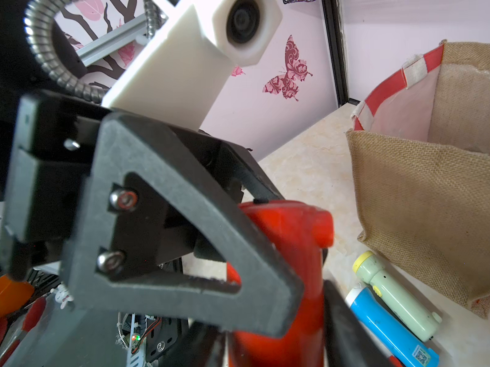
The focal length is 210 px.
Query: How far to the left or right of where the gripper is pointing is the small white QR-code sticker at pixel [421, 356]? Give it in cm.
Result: 4.1 cm right
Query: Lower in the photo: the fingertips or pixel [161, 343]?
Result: pixel [161, 343]
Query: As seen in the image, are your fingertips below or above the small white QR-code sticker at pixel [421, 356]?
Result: above
